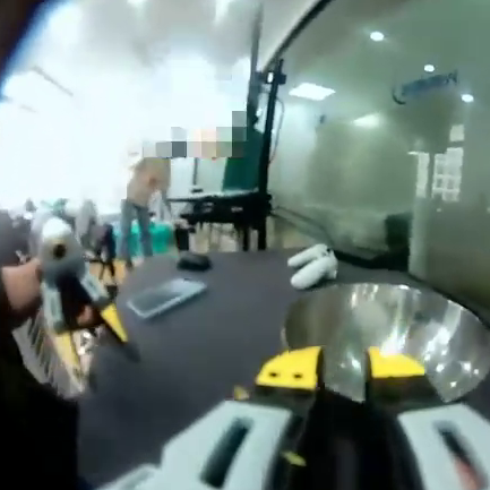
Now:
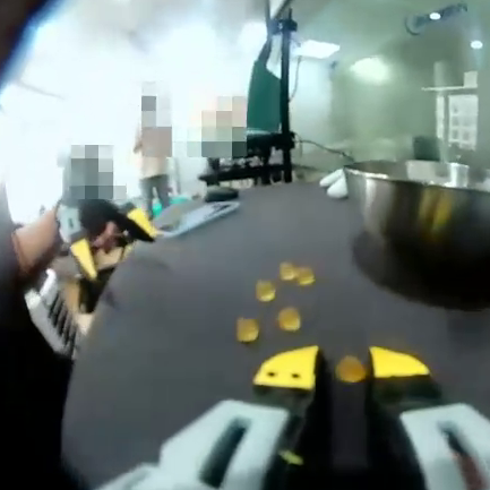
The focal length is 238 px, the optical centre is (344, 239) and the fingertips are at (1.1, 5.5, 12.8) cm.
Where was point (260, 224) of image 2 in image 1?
[233, 304]
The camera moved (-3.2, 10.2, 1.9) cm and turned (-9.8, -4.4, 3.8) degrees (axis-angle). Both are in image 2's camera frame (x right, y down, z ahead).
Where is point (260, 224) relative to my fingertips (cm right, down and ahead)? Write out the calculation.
Match in image 1: (233, 304)
Lens distortion: too large to triangulate
Depth ≈ 33.9 cm
Right of the camera ≈ -12.5 cm
Down from the camera ≈ -2.3 cm
Offset = (right, down, depth) - fingertips = (-12.5, -2.3, 33.9) - (1.1, 5.5, 12.8) = (-13.6, -7.8, 21.1) cm
Is that point where the fingertips would close? no
